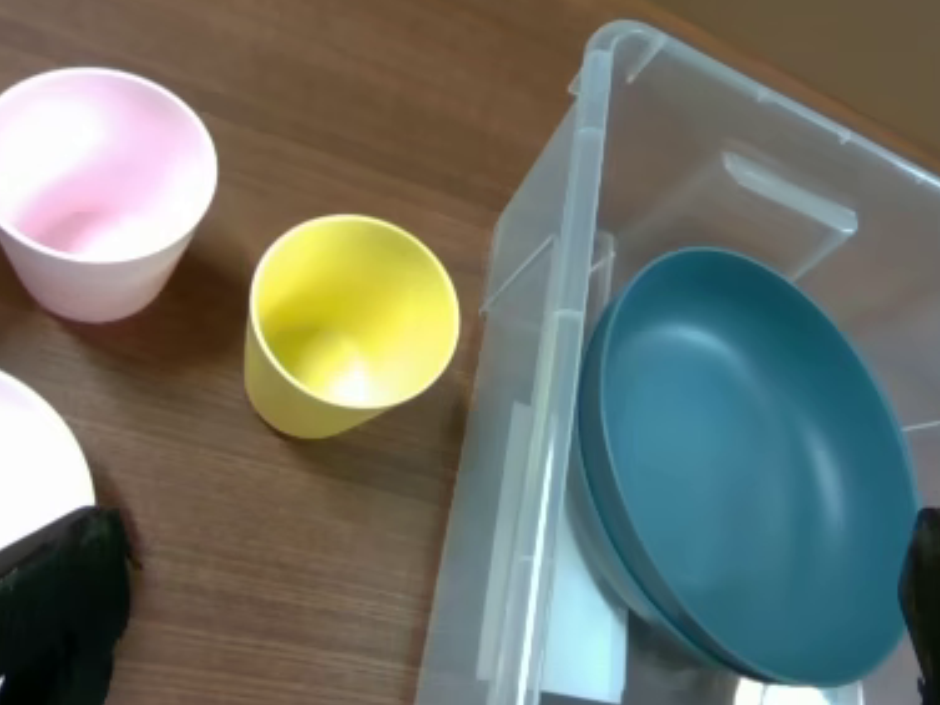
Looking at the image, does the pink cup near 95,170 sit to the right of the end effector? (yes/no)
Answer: No
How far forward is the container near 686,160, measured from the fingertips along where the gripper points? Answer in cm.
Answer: 30.8
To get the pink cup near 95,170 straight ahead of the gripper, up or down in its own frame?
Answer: down
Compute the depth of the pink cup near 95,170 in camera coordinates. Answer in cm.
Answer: 32.6
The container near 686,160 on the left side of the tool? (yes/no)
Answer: No
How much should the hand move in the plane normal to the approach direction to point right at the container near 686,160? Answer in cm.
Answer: right: 8.1; down: 5.7
